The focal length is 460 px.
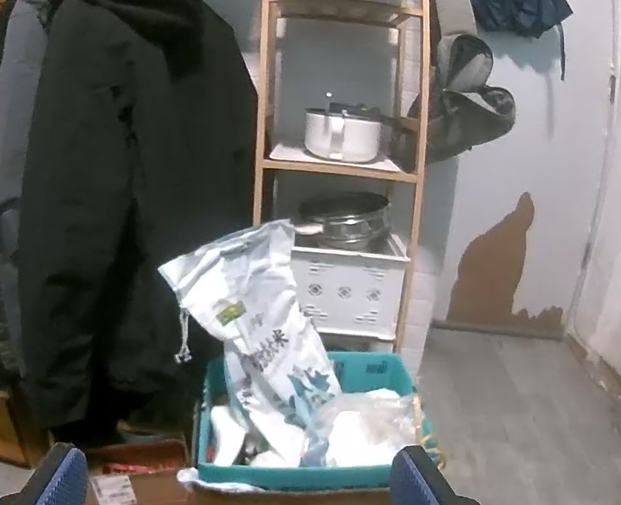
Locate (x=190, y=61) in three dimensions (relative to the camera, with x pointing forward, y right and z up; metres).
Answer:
(0.773, -0.206, 0.358)

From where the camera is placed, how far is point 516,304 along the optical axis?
1.75 m

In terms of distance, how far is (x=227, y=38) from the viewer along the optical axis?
91.2 centimetres

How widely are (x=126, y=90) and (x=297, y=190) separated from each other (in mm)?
529

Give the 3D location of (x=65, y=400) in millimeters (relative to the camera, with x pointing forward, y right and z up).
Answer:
(614, -381, -224)

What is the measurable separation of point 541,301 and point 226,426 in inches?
61.10

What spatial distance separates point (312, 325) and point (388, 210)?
1.114ft

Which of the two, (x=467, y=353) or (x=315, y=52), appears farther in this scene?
(x=467, y=353)

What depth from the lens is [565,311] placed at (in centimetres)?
176.0

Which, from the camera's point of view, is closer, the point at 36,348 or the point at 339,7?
the point at 36,348

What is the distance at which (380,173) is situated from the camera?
808 millimetres

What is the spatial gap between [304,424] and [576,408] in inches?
46.85

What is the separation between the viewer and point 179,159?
661 mm

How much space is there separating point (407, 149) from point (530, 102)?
36.66 inches

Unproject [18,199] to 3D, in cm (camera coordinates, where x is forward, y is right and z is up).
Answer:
(56.2, -41.2, 9.2)

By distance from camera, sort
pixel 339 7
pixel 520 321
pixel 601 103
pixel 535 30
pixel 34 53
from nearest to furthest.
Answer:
pixel 34 53
pixel 339 7
pixel 535 30
pixel 601 103
pixel 520 321

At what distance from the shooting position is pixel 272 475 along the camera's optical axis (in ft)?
1.83

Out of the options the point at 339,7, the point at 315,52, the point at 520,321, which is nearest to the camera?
the point at 339,7

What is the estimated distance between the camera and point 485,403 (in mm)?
1327

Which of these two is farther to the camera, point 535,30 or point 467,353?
point 467,353

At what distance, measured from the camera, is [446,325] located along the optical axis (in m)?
1.78

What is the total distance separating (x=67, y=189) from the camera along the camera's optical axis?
56.1cm

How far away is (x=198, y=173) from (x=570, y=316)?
1713mm
